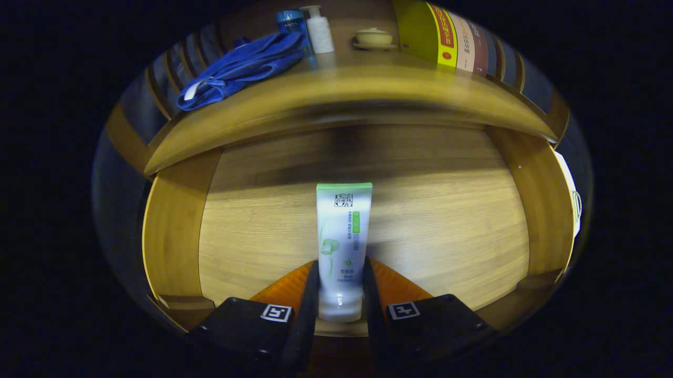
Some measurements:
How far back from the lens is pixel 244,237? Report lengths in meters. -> around 0.190 metres
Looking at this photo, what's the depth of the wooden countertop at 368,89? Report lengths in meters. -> around 0.088 metres
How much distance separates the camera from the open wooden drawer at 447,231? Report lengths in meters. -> around 0.161 metres
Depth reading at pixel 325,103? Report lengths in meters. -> around 0.083 metres
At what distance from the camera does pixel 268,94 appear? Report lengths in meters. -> around 0.106 metres
